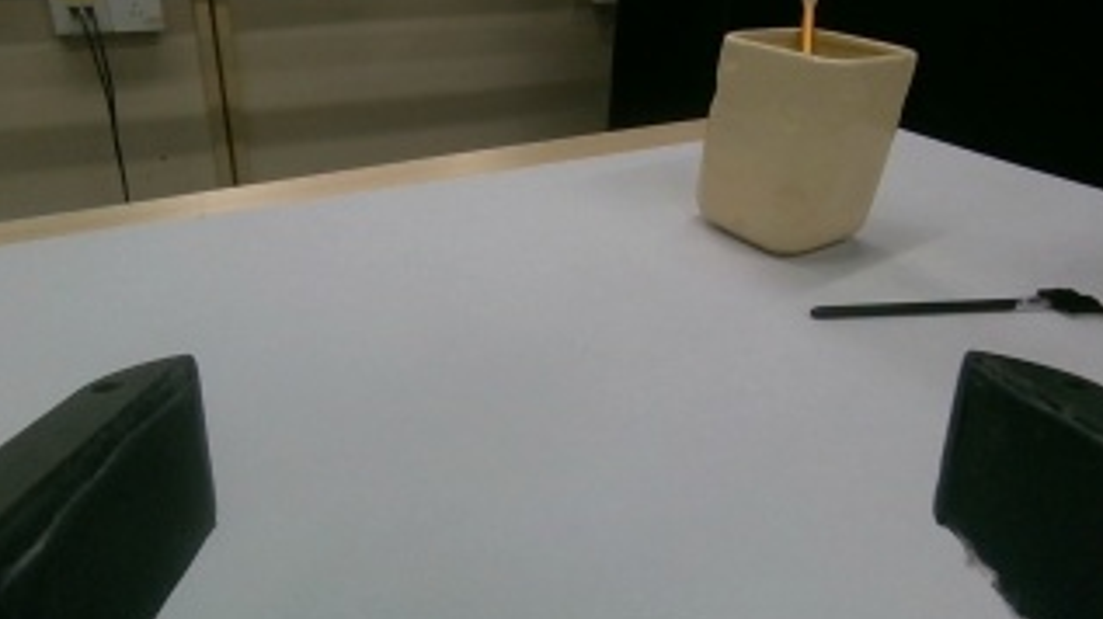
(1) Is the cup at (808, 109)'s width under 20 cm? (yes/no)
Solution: yes
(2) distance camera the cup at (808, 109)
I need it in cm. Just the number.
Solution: 38.4
